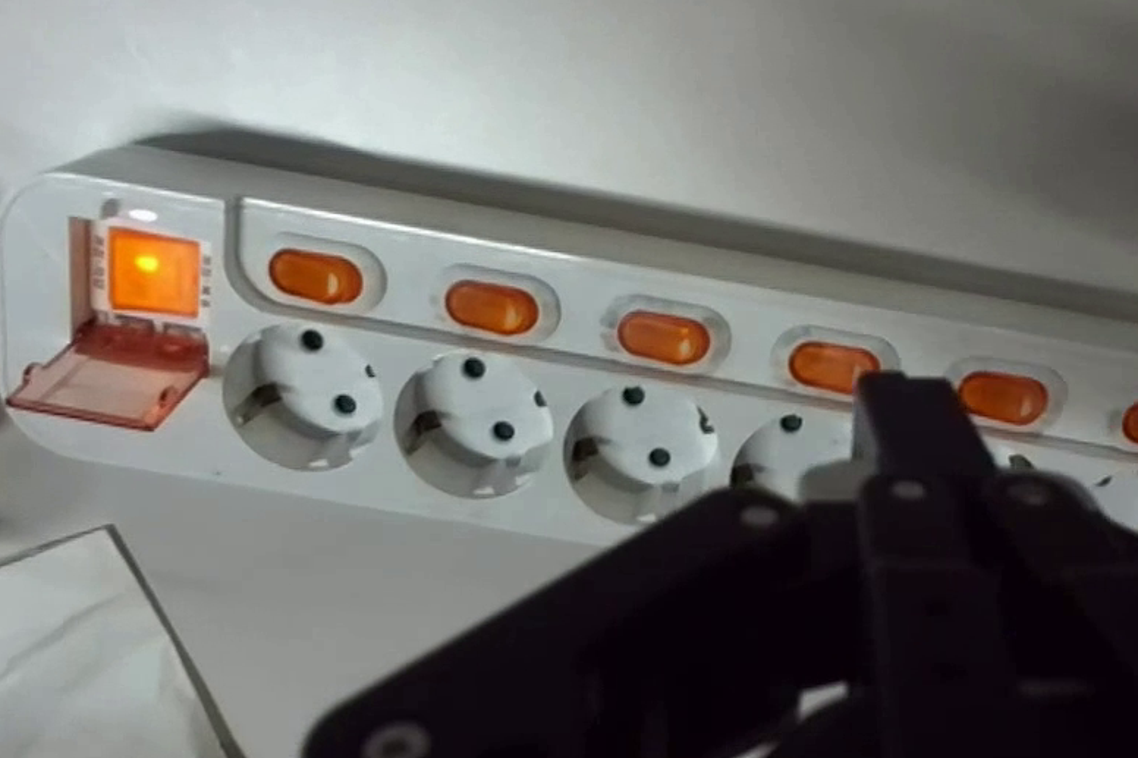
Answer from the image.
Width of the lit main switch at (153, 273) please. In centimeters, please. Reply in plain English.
It's about 2.3 centimetres across.

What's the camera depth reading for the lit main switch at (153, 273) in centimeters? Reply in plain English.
25.9 centimetres, roughly.

